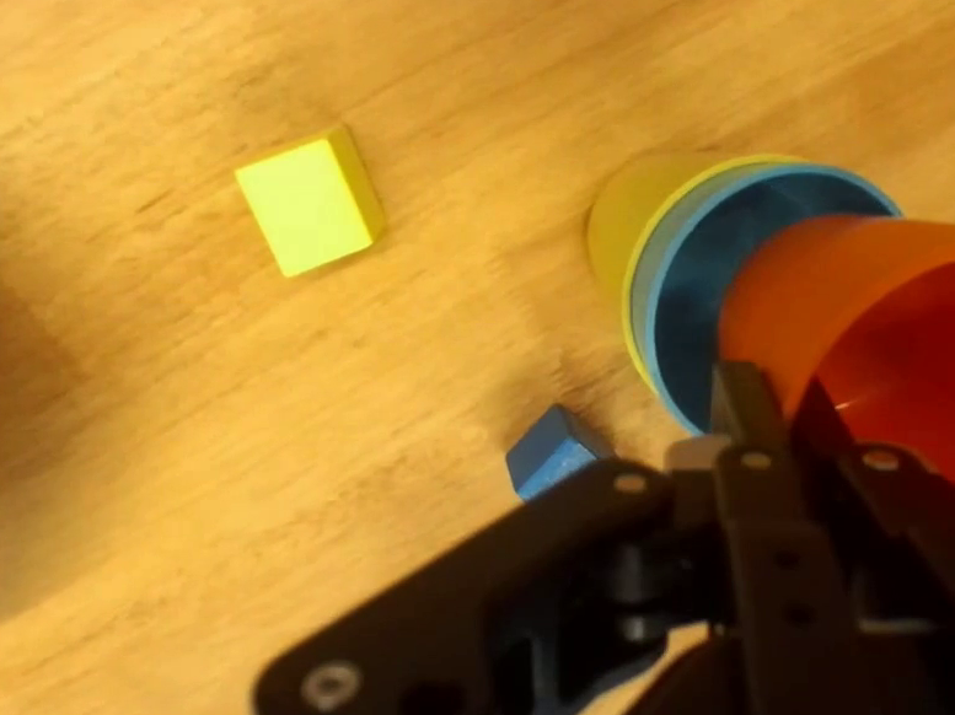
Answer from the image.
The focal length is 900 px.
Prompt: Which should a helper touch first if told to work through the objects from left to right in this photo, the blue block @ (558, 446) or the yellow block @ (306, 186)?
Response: the yellow block

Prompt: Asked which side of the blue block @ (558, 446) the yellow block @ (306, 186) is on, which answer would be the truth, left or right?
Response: left

